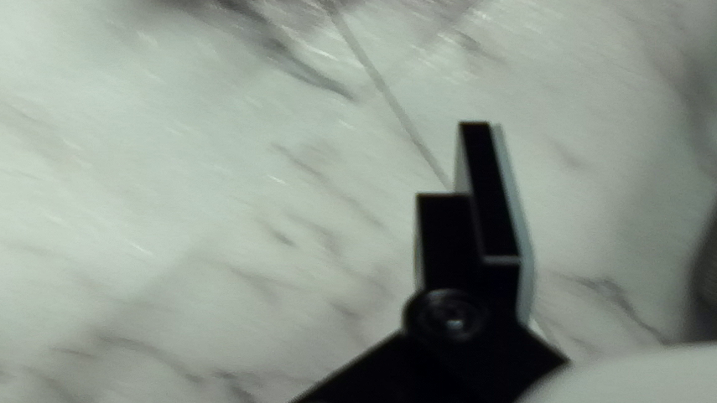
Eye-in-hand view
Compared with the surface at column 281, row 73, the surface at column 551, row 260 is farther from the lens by 4 in.
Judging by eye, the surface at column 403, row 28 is 14 in from the camera.
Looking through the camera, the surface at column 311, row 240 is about 15 in away.
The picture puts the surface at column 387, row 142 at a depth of 15 in.
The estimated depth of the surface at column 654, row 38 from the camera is 16 in.
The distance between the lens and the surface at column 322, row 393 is 4 in.
